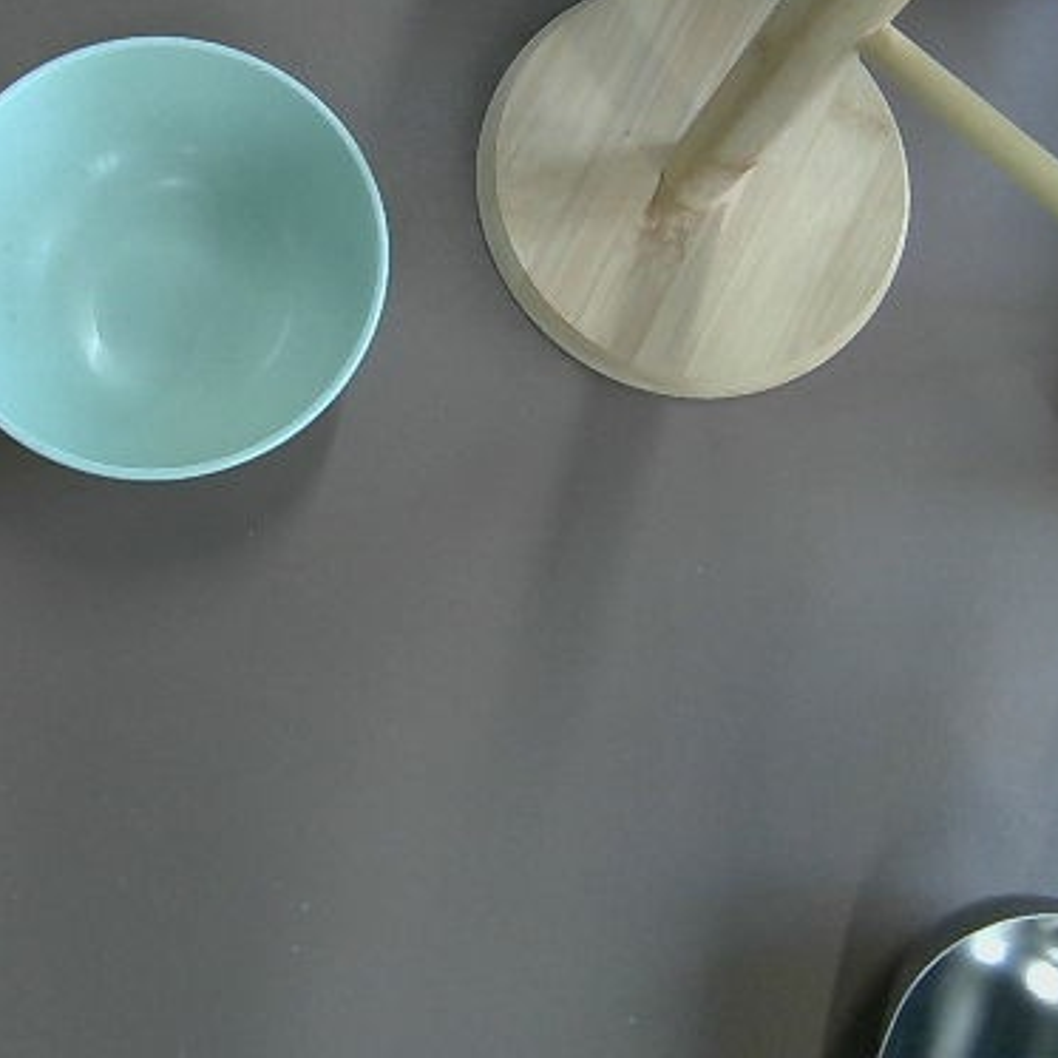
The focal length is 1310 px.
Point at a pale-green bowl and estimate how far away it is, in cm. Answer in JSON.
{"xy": [160, 242], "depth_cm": 42.7}
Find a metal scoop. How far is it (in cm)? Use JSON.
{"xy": [1022, 974], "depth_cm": 38.8}
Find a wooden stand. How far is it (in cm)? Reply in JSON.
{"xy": [690, 148], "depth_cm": 41.2}
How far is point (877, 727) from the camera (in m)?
0.43
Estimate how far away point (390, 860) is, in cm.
40.6
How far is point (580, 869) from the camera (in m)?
0.41
